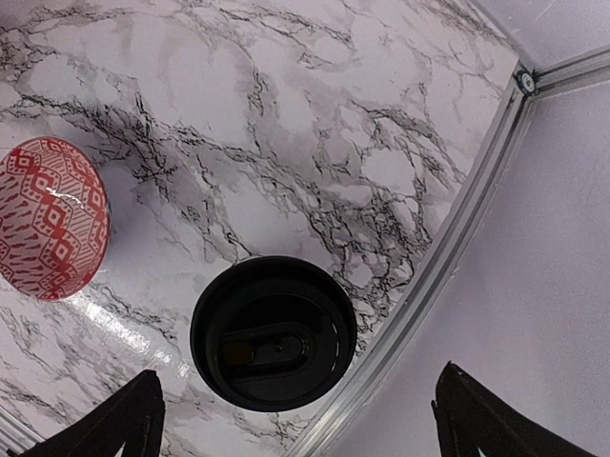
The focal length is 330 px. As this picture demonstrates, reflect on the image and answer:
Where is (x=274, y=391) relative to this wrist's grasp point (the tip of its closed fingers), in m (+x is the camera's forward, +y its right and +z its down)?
(0.059, -0.012, 0.032)

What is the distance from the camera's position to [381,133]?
0.285 meters

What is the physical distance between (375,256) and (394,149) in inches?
3.90

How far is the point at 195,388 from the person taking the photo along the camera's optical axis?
0.868 ft

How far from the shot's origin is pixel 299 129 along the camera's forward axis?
0.886ft

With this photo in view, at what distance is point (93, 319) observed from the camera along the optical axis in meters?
0.244

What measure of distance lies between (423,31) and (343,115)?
0.144 meters

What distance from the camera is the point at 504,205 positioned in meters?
0.337

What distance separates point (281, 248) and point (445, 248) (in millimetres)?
169

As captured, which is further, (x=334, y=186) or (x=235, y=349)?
(x=334, y=186)

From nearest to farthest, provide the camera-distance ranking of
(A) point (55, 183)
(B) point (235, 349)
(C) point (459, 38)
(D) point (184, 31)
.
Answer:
(B) point (235, 349) < (A) point (55, 183) < (D) point (184, 31) < (C) point (459, 38)

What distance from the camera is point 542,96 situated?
345 mm

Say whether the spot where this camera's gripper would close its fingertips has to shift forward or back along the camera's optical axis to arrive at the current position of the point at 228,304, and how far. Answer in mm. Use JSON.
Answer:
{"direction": "forward", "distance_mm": 58}

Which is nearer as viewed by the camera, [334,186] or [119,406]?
[119,406]

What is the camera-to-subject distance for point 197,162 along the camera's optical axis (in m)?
0.256

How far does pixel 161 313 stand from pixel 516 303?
31.8cm

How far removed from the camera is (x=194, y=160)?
25.5 cm

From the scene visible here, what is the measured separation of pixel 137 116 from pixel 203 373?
0.685 ft

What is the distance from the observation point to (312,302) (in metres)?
0.155

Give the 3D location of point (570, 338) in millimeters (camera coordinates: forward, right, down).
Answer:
(183, 212, 87)

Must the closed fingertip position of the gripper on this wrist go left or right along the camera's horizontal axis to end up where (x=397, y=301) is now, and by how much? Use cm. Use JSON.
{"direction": "right", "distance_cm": 9.4}

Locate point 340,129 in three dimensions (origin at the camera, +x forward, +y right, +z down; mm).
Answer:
(277, 38, -85)

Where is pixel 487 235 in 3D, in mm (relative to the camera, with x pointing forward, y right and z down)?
(337, 220, 11)

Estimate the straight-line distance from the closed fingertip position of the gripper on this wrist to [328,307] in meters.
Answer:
0.066

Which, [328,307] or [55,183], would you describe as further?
[55,183]

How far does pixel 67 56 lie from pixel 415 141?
0.341 meters

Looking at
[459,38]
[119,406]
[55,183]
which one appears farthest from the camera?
[459,38]
